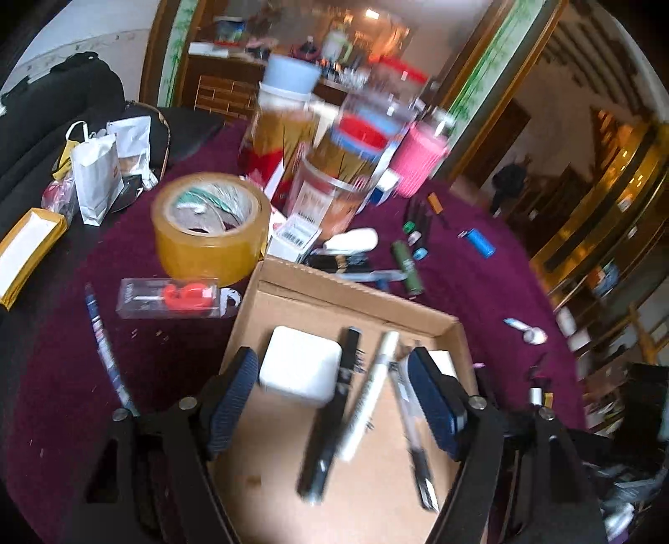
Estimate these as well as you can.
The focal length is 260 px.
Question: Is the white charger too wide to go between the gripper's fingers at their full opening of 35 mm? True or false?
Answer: true

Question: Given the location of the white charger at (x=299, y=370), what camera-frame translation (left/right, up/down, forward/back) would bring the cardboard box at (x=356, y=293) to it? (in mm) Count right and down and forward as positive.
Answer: [-41, 48, -56]

